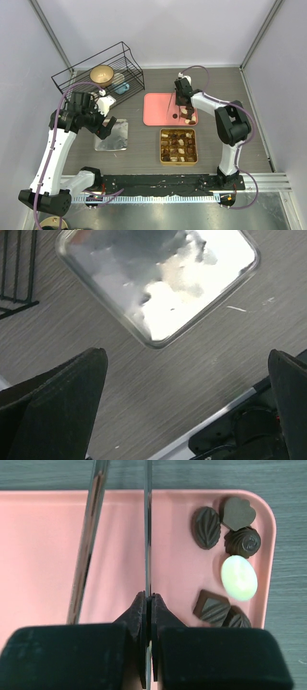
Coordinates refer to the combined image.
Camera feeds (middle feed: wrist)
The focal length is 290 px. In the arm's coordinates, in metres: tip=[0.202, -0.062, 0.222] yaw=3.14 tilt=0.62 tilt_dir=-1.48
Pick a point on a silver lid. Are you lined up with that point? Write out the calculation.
Silver lid: at (156, 245)
Where the gripper would land, going straight down: (199, 290)
Offset right in the image ≈ -0.051 m
Offset up in the image ≈ 0.054 m
Image right, in the arm's axes = (cos(yaw), sin(yaw)) = (cos(3.14), sin(3.14)) = (-1.000, 0.002)
Image up, in the arm's axes = (-sin(yaw), cos(yaw)) = (-0.002, -1.000)
Move = offset right × image right + offset up × image up = -0.051 × (-1.000, 0.002) + 0.054 × (-0.002, -1.000) = (0.051, -0.054) m
Goal = tip + move = (0.202, -0.062) + (0.051, -0.054) = (0.253, -0.116) m
Length of the move = √(0.051² + (-0.054)²) = 0.074 m
Lined up (within 0.02 m)? 0.074 ≥ 0.02, so no
